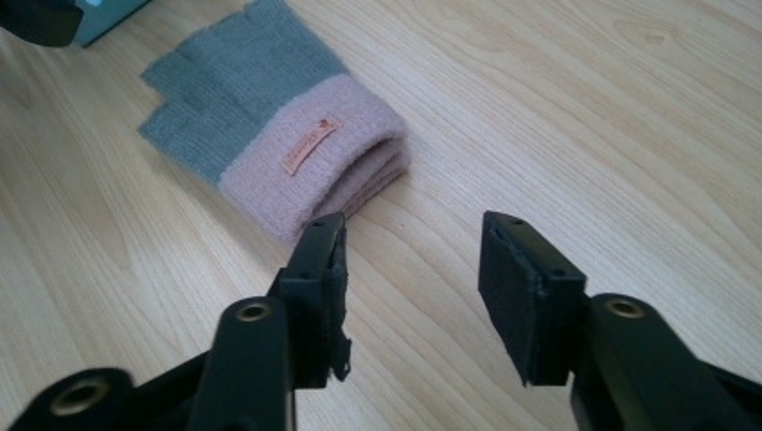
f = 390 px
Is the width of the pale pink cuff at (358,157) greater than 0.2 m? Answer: No.
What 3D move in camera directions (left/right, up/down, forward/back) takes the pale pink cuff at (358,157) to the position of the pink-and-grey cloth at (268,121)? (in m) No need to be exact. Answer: 0.04 m left, 0.02 m up, 0.01 m forward.
